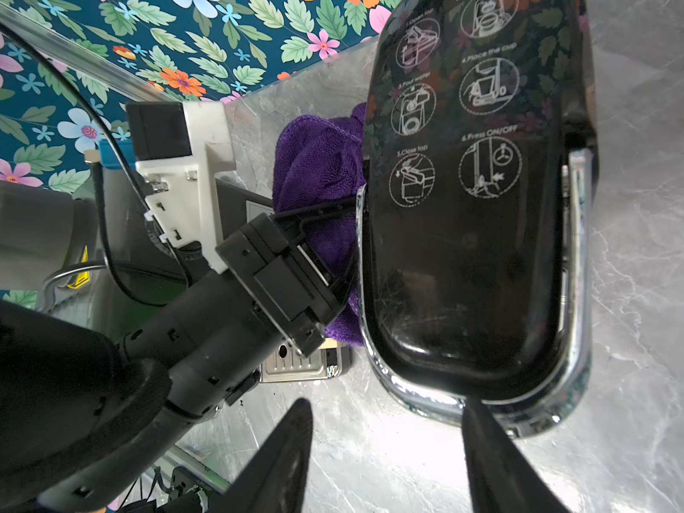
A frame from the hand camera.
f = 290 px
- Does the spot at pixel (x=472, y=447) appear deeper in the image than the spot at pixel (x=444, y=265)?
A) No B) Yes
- A
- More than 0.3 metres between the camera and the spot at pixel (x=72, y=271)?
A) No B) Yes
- A
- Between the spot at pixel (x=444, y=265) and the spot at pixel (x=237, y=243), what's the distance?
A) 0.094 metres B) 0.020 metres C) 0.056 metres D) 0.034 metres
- A
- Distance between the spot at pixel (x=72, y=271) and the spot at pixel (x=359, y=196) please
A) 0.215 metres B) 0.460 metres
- A
